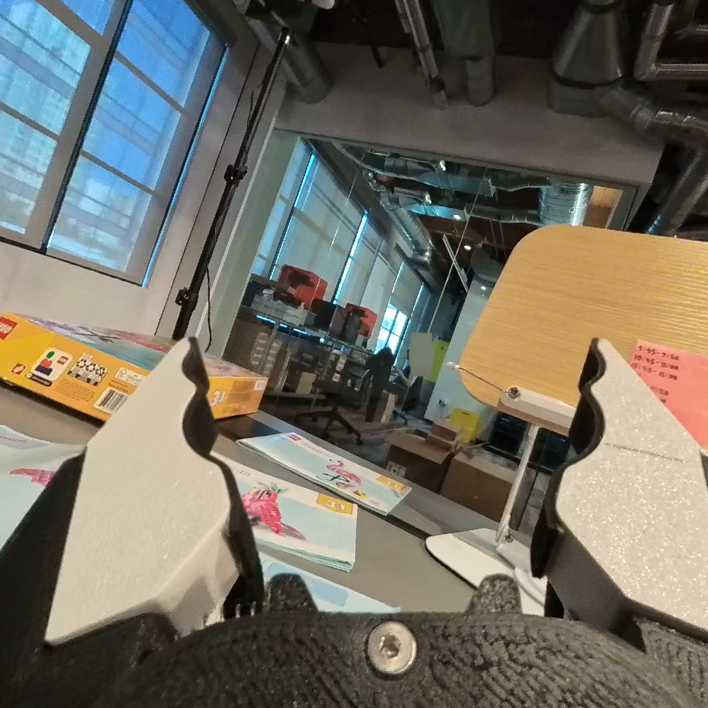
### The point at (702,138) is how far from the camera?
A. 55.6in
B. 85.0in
B

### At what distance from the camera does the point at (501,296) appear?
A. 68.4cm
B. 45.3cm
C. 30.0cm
B

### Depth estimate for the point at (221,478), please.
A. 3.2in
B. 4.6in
A

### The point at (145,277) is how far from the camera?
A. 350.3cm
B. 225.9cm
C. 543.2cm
A

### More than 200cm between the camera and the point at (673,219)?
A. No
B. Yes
B

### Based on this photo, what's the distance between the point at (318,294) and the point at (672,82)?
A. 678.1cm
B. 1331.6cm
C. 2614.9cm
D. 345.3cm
D

